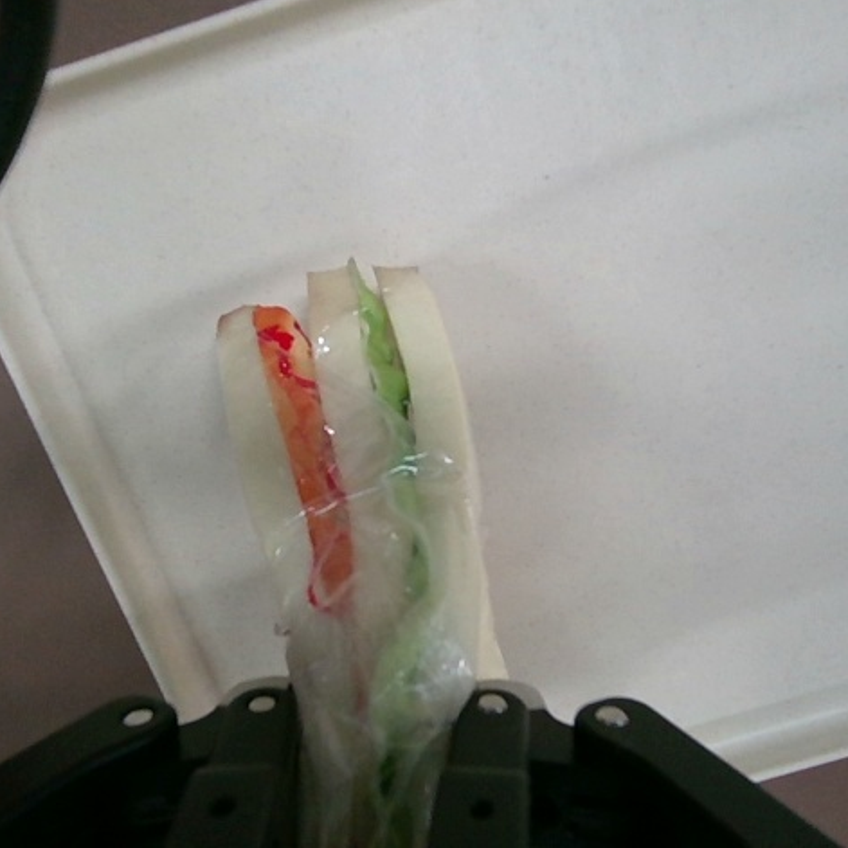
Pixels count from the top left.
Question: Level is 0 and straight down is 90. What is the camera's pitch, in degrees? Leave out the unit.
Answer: 75

